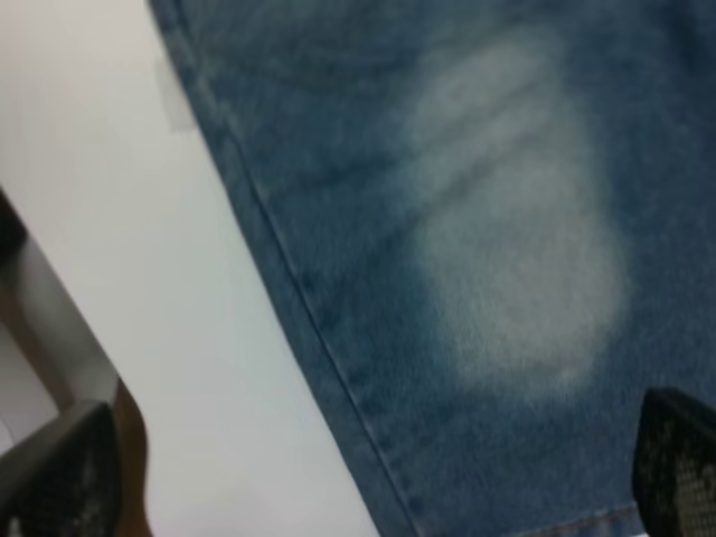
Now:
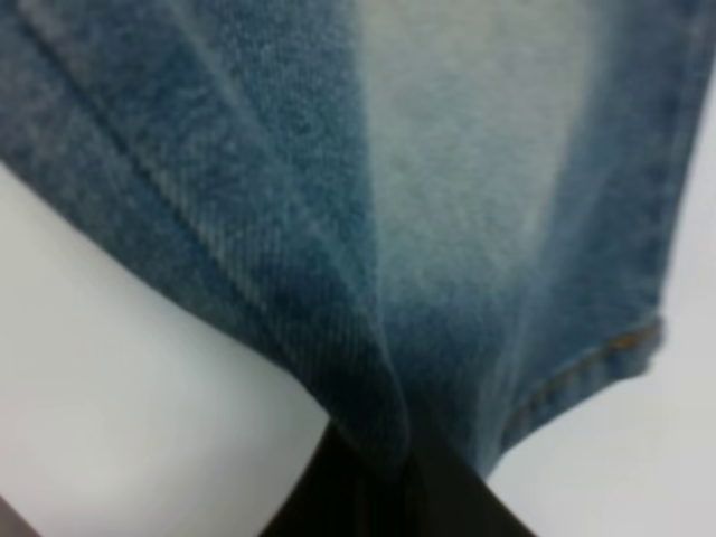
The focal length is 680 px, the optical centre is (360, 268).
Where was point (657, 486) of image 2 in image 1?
out of view
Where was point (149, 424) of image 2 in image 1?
out of view
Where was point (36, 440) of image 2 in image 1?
out of view
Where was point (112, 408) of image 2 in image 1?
out of view
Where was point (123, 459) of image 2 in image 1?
out of view
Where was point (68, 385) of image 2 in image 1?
out of view
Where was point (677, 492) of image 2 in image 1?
out of view
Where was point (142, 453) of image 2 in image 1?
out of view
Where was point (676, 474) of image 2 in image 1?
out of view
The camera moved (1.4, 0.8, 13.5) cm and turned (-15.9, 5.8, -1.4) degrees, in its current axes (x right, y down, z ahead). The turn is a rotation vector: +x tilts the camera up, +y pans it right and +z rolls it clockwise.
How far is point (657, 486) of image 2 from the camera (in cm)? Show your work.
In image 1: out of view, so can't triangulate
Estimated depth ≈ 29.0 cm
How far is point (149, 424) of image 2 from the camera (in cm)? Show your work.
In image 1: out of view, so can't triangulate
Estimated depth ≈ 22.2 cm
